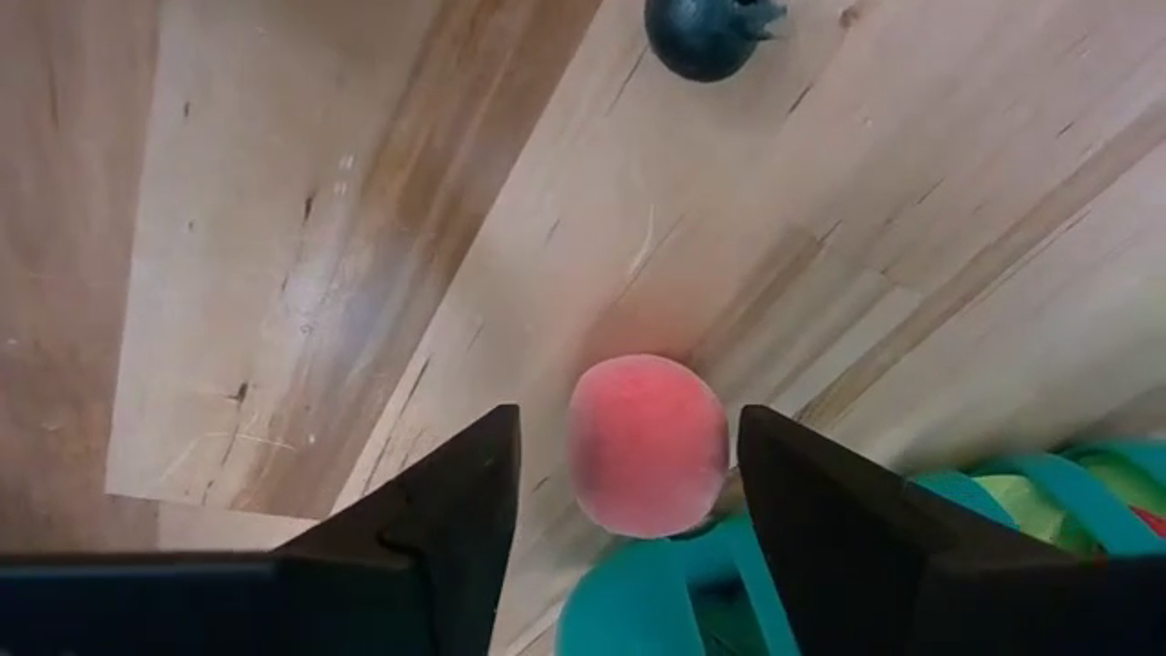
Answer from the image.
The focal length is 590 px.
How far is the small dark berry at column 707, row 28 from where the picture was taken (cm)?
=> Somewhere near 6.6 centimetres.
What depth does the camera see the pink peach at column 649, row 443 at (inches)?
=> The camera is 3.9 inches from the pink peach at column 649, row 443.
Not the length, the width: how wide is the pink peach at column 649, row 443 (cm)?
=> It measures about 2.9 centimetres.
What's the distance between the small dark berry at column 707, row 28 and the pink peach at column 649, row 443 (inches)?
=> I get 2.5 inches.
